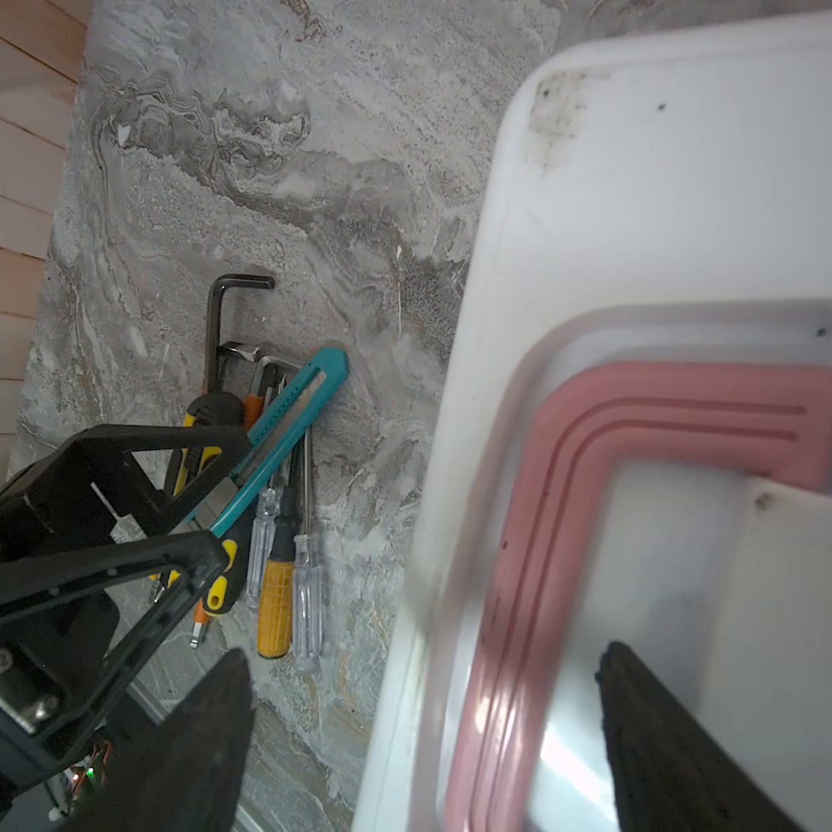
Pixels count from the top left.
Q1. If someone wrongly assumed the pink handle at pixel (748,417) and the teal utility knife at pixel (290,414) were equally far from the camera, would they underestimate or overestimate how big the teal utility knife at pixel (290,414) is compared with the pink handle at pixel (748,417)?
A1. underestimate

Q2. After a quarter turn clockwise, is the teal utility knife at pixel (290,414) above or below the pink handle at pixel (748,417)?
A2. above

Q3. Coming at the pink handle at pixel (748,417) from the side nearest the gripper: is that from the left or right in the image?
A3. left

